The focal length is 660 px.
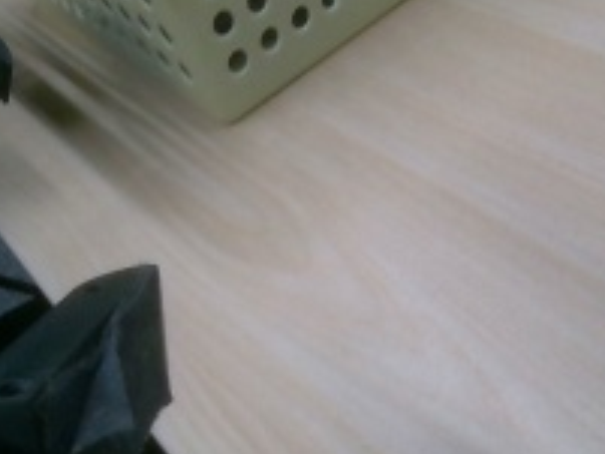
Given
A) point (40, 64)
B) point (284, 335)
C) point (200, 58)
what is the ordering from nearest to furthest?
1. point (284, 335)
2. point (200, 58)
3. point (40, 64)

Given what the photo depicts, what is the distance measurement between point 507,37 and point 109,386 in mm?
213

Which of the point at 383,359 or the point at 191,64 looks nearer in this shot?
the point at 383,359

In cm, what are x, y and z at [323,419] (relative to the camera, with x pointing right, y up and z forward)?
(0.6, -4.9, 16.3)

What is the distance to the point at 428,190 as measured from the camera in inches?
8.04

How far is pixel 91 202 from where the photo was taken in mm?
247

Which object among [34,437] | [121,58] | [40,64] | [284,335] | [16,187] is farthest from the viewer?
[40,64]

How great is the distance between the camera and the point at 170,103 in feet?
0.90

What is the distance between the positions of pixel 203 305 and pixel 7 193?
0.375 ft

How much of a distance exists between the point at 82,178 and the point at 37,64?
0.335 feet

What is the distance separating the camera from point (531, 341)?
16.0 centimetres

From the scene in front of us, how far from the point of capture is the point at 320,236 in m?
0.20

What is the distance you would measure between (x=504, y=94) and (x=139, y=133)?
14.1 cm

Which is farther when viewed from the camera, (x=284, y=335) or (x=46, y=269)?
(x=46, y=269)

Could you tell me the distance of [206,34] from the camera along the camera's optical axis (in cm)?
22.3

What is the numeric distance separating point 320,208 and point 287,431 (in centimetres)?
7.6

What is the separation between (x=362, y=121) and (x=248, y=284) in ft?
0.25

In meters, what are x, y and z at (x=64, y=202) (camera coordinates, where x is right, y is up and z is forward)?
(-0.088, 0.009, 0.251)

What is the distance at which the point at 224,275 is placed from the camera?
0.673 feet

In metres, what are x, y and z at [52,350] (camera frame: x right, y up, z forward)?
(-0.028, -0.014, 0.075)

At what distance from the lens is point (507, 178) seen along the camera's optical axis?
198 mm

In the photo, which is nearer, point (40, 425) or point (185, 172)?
point (40, 425)

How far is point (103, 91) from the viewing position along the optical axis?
29.6 cm
